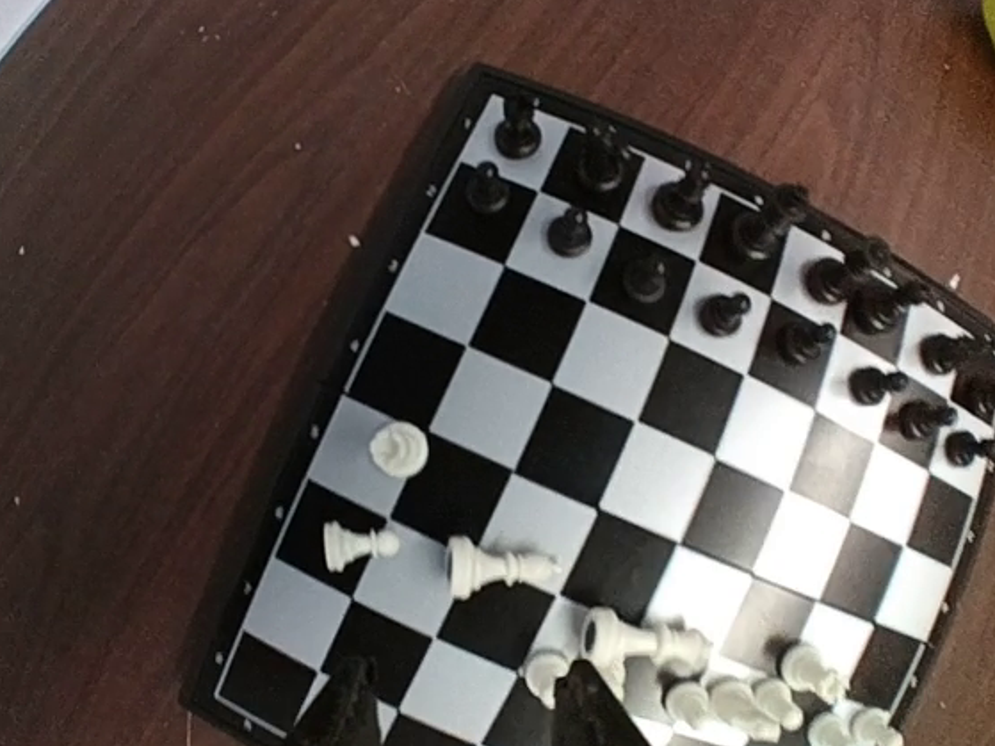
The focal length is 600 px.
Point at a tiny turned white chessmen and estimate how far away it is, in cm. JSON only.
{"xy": [397, 449], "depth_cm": 20.0}
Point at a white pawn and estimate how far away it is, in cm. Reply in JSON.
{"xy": [346, 545], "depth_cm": 18.9}
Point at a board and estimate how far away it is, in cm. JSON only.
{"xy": [711, 485], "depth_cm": 19.3}
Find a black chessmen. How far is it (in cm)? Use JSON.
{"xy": [679, 200], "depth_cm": 19.5}
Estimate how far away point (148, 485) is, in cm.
22.3
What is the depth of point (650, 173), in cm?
20.9
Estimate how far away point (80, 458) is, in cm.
22.6
